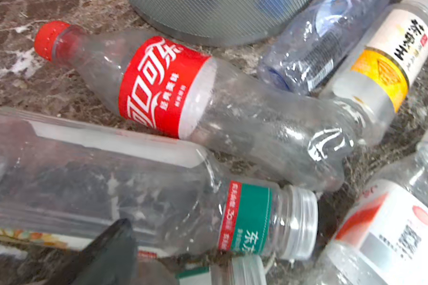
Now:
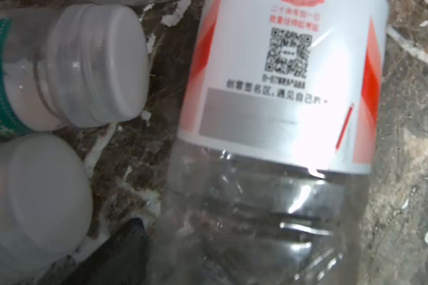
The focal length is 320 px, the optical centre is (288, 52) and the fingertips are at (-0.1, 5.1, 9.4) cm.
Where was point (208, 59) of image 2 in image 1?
[373, 220]
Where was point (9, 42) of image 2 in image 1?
[272, 202]
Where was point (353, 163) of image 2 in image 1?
out of view
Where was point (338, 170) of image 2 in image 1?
out of view
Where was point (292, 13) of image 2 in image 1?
[417, 223]
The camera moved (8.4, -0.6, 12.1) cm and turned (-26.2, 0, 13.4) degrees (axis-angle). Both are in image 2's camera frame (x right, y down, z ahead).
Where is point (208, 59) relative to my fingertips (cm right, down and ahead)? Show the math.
Same point in image 1: (373, 220)
Lens distortion: small
With the camera's turn undone = (373, 220) rotated by (26.2, 0, -13.4) degrees = (381, 41)
Shift in x = 381 - 208 = 173 px
Pixels from centre = 381 - 288 = 93 px
Depth = (focal length * move right - pixels from centre * move ahead) / shift = (320 * 8.4 - 93 * 12.1) / 173 = (2688 - 1125.3) / 173 = 1562.7 / 173 = 9.0 cm
Right of the camera = (x - centre x) * depth / focal length = (208 - 288) * 9.0 / 320 = -2.2 cm
Down from the camera = (y - centre y) * depth / focal length = (59 - 52) * 9.0 / 320 = 0.2 cm
From the fingertips = (right, down, depth) - fingertips = (-2.2, 0.2, 9.0) - (-0.1, 5.1, 9.4) = (-2.1, -4.9, -0.4) cm
Between the fingers? no
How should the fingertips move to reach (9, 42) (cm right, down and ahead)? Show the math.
Same point in image 1: (272, 202)
Lens distortion: small
With the camera's turn undone = (272, 202) rotated by (26.2, 0, -13.4) degrees = (289, 47)
Shift in x = 289 - 9 = 280 px
Pixels from centre = 289 - 288 = 1 px
Depth = (focal length * move right - pixels from centre * move ahead) / shift = (320 * 8.4 - 1 * 12.1) / 280 = (2688 - 12.1) / 280 = 2675.9 / 280 = 9.6 cm
Right of the camera = (x - centre x) * depth / focal length = (9 - 288) * 9.6 / 320 = -8.4 cm
Down from the camera = (y - centre y) * depth / focal length = (42 - 52) * 9.6 / 320 = -0.3 cm
From the fingertips = (right, down, depth) - fingertips = (-8.4, -0.3, 9.6) - (-0.1, 5.1, 9.4) = (-8.3, -5.4, 0.2) cm
Between the fingers? no
